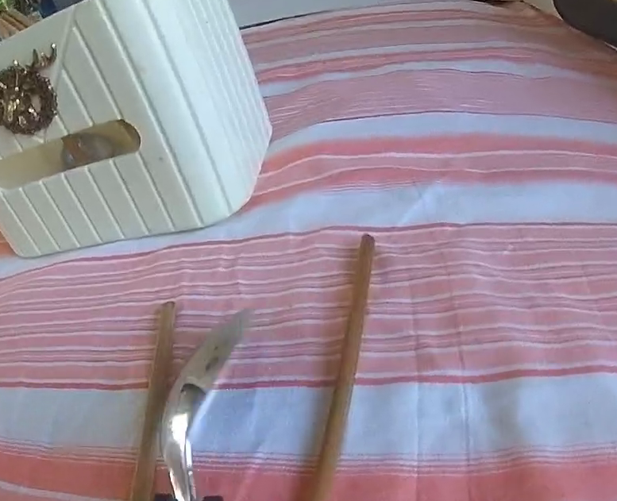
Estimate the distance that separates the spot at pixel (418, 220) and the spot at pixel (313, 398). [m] 0.098 metres.
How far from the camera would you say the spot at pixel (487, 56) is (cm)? 37.2 centimetres.
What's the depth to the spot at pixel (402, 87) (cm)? 32.7 centimetres.
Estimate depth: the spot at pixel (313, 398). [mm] 146 millimetres.
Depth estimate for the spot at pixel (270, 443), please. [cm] 13.5 centimetres.
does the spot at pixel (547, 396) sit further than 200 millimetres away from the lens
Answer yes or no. No.
